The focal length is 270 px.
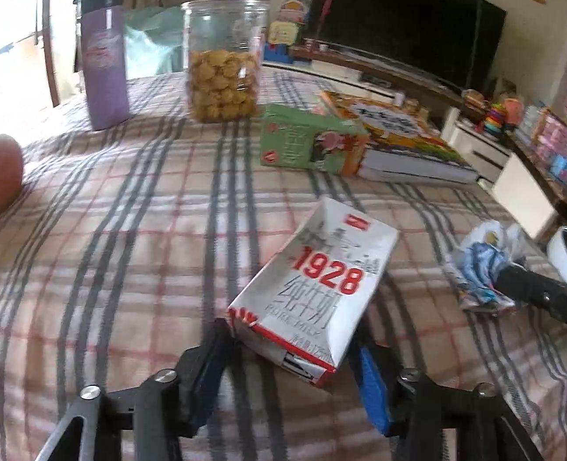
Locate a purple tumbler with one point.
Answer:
(104, 55)

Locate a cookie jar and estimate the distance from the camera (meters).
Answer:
(223, 68), 0.243 meters

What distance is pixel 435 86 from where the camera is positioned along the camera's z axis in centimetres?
123.7

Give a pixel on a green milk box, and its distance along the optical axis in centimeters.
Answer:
(310, 147), 20.3 centimeters

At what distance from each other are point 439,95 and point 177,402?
166.2cm

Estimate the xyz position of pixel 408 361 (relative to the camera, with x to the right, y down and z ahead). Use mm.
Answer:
(56, 57, 101)

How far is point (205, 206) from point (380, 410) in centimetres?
14.2

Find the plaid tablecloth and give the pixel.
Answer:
(109, 261)

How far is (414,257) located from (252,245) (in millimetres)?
95

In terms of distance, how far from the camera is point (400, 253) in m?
0.148

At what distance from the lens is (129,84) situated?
38.1cm

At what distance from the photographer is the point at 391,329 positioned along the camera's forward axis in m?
0.113

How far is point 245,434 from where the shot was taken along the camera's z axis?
0.248ft

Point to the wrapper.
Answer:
(482,270)

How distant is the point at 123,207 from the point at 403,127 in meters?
0.270

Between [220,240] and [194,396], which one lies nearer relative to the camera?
[194,396]

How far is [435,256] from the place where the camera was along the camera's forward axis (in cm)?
14.9

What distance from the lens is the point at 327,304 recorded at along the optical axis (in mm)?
90

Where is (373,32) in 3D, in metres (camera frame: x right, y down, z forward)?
(0.516, -1.194, 1.224)

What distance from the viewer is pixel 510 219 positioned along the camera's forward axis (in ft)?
0.671

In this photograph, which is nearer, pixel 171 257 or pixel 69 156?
pixel 171 257

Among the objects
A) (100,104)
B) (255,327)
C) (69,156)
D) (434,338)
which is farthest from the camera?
(100,104)
